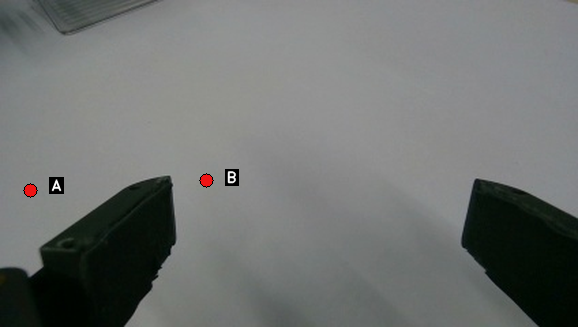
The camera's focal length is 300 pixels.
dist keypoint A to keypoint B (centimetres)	10.0
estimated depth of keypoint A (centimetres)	16.6
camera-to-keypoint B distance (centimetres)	16.5
